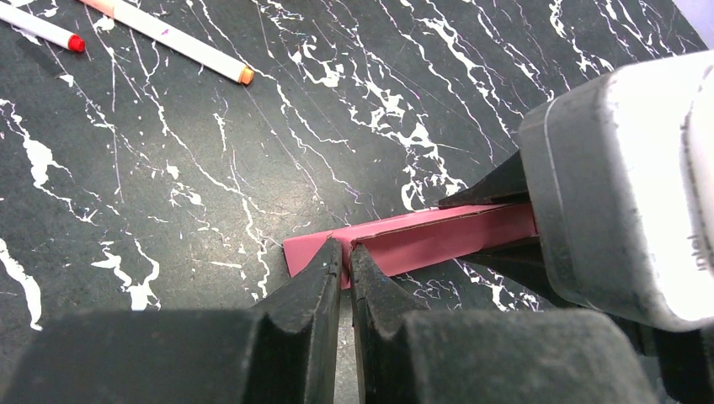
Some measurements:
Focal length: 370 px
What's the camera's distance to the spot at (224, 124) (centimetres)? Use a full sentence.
From where the picture was taken, the spot at (224, 124) is about 24.1 cm away.

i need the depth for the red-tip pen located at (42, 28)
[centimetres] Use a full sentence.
Relative to the camera, the red-tip pen located at (42, 28) sits at a depth of 21.3 cm.

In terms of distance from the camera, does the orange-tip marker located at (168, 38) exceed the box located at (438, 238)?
yes

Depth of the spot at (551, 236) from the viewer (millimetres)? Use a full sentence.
The camera is separated from the spot at (551, 236) by 71 mm.

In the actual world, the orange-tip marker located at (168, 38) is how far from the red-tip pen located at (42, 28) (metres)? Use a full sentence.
The orange-tip marker located at (168, 38) and the red-tip pen located at (42, 28) sit about 0.067 m from each other.

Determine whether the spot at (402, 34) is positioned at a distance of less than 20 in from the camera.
yes

